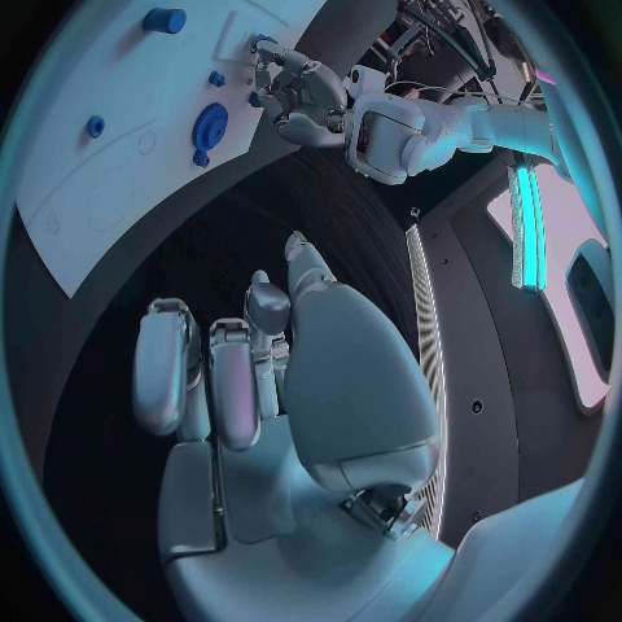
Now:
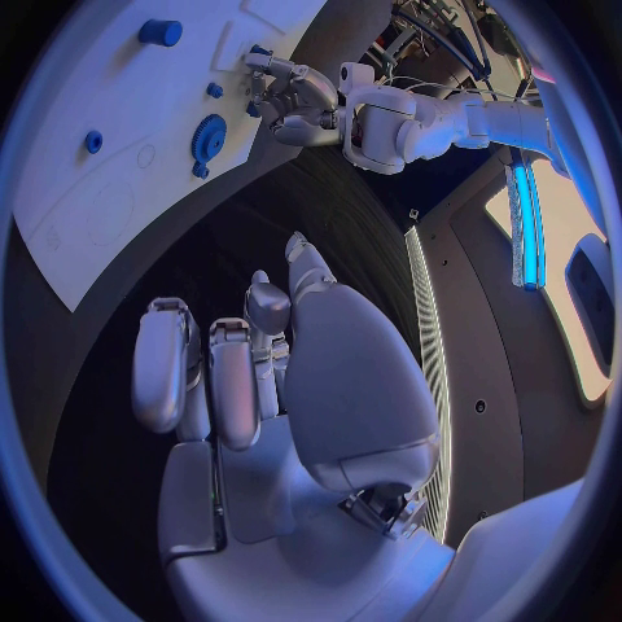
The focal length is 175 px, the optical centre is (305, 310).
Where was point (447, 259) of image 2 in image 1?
[448, 259]
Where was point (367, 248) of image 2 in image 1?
[367, 244]
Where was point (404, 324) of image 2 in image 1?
[404, 323]
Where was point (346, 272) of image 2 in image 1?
[346, 269]
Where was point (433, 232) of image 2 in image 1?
[434, 231]
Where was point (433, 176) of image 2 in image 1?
[435, 176]
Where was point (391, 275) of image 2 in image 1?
[391, 272]
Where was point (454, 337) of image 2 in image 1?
[452, 338]
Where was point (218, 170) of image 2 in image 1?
[218, 159]
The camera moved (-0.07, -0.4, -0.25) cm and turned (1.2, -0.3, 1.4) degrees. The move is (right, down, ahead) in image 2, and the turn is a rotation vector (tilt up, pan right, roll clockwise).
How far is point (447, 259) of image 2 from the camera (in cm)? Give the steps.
In image 1: (448, 259)
Lens distortion: too large to triangulate
Depth by eye ≈ 163.5 cm
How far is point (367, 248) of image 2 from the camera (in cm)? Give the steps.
In image 1: (367, 244)
Lens distortion: too large to triangulate
Depth by eye ≈ 134.3 cm
